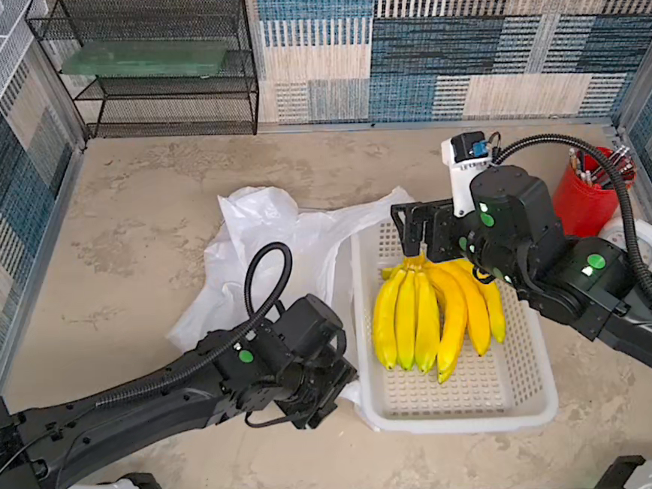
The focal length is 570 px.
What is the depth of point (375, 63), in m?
1.16
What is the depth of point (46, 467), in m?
0.43
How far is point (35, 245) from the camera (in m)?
1.10
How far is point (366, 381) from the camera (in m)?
0.79
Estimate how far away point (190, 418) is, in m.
0.53
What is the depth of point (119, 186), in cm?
114.1
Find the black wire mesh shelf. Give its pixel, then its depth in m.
(142, 59), 0.958 m
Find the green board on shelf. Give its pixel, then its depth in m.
(93, 59), 1.009 m
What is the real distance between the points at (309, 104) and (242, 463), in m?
0.71
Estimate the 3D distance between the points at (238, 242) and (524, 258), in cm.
52.6
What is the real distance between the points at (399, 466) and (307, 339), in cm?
31.4
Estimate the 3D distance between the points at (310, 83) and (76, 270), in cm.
57.9
